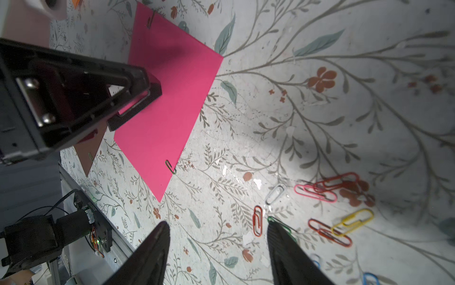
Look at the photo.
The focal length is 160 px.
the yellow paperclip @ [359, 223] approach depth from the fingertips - 1.2 cm
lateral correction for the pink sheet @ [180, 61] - left
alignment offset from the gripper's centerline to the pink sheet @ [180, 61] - 4.6 cm to the left, then 8.1 cm up
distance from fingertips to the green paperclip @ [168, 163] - 14.3 cm
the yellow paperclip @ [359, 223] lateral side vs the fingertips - right
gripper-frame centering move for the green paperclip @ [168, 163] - 7.3 cm to the left, then 3.6 cm down
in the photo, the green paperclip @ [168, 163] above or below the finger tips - above
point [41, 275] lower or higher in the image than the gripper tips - lower
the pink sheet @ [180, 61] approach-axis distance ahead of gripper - 13.5 cm
